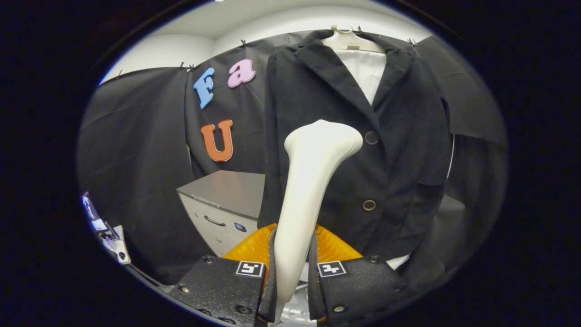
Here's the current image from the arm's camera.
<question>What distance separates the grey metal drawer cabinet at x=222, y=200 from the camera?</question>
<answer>approximately 43.1cm</answer>
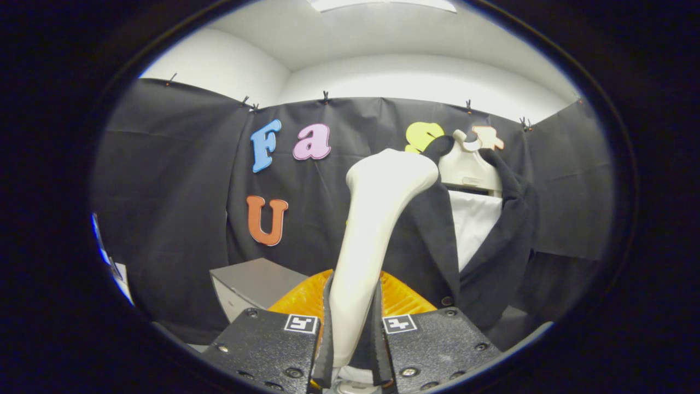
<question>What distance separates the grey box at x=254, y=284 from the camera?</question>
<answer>approximately 47.4cm</answer>
